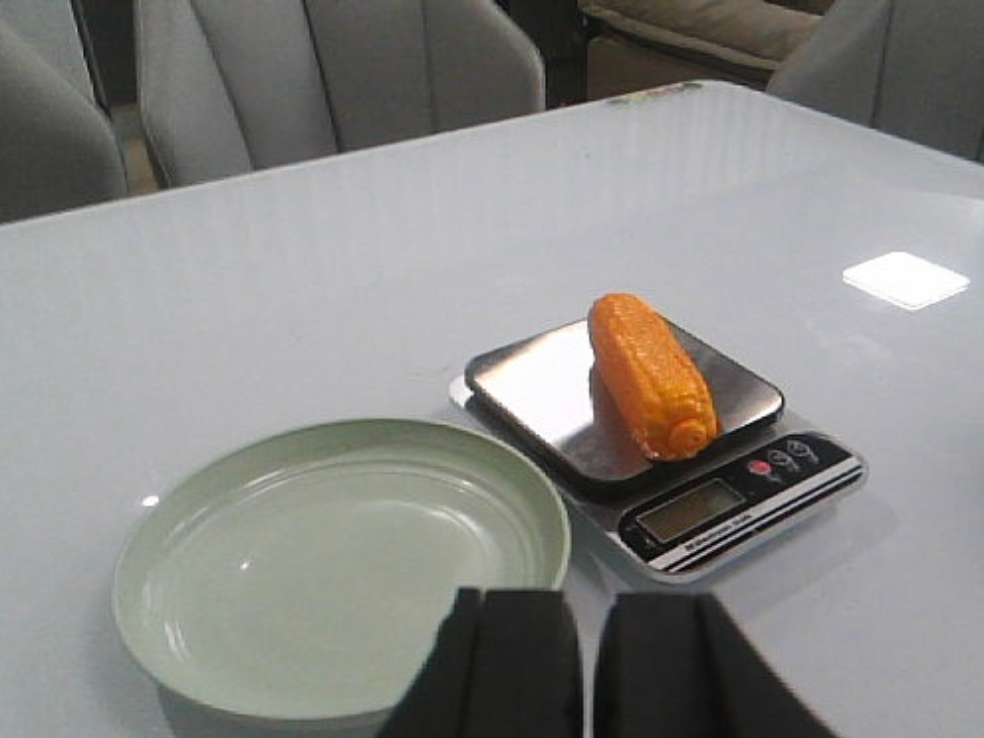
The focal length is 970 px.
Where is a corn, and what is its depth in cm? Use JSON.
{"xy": [657, 387], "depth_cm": 45.9}
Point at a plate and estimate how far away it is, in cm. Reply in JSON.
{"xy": [286, 586], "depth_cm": 44.2}
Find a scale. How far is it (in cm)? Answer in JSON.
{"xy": [683, 516], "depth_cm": 46.3}
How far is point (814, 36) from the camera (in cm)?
113.8
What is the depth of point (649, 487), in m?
0.476
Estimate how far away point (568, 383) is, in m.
0.531
